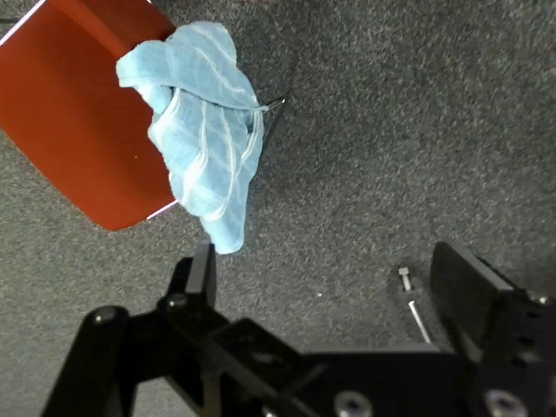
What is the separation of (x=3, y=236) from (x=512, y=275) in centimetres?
192.3

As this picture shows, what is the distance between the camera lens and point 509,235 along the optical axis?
1306mm

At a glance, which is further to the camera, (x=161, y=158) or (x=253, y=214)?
(x=253, y=214)

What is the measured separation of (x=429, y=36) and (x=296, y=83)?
13.64 inches

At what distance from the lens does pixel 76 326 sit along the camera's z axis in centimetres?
180.9

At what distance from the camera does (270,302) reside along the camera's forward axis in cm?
157.0

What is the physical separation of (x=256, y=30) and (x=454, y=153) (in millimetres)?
655

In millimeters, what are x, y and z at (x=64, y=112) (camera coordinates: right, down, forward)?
(-424, -191, 753)

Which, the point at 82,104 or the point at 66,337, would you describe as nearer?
the point at 82,104

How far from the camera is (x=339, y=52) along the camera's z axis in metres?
1.070

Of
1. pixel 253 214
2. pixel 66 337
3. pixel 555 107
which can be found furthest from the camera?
pixel 66 337

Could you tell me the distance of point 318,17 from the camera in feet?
3.376

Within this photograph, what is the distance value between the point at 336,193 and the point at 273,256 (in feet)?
1.118

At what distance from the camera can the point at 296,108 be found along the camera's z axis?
1157mm

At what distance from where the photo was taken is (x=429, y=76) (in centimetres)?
108.1

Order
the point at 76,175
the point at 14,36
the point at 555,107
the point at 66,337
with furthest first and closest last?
the point at 66,337 → the point at 555,107 → the point at 76,175 → the point at 14,36

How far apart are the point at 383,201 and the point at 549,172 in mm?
448

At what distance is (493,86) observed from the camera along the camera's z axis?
1.082m

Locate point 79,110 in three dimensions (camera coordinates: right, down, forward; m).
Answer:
(-0.391, -0.194, 0.749)

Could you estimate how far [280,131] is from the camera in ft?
3.929

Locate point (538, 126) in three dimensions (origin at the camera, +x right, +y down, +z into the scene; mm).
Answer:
(690, -219, 1125)

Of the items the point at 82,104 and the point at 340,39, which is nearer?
the point at 82,104

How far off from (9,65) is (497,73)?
1127 millimetres
